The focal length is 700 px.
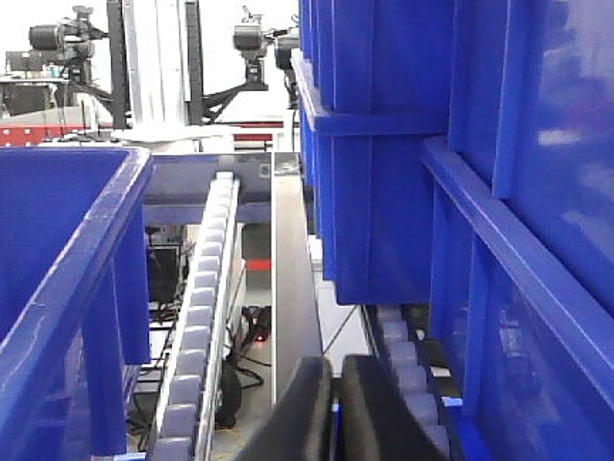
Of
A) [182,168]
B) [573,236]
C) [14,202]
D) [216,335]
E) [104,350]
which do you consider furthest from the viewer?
[182,168]

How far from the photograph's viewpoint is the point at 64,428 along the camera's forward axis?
0.346m

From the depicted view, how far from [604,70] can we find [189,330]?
424 millimetres

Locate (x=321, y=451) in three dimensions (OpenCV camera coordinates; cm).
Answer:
(0.2, 2.8, 8.8)

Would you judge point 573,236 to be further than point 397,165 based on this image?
No

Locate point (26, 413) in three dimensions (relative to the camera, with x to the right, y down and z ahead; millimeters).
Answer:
(-93, 61, 241)

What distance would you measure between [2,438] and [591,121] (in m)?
0.251

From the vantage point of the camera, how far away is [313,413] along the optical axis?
0.098 metres

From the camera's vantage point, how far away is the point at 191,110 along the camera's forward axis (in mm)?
2294

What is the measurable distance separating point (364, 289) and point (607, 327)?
346 mm

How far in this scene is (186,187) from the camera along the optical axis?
1002mm

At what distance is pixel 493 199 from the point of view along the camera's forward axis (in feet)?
1.347

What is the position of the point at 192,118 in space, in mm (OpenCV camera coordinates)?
(-369, -361, 2298)

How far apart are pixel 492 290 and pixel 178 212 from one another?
65.7 cm

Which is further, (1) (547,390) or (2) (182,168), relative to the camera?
(2) (182,168)

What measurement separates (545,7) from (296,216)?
48.5 centimetres

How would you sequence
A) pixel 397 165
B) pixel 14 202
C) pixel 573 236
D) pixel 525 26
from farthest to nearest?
pixel 397 165
pixel 14 202
pixel 525 26
pixel 573 236

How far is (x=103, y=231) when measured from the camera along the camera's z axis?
0.373m

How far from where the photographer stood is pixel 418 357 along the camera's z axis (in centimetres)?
57.0

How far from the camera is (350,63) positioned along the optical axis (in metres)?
0.548

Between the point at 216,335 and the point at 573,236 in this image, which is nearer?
the point at 573,236

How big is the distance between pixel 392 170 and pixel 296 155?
0.462m

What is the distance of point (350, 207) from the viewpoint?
0.579 metres
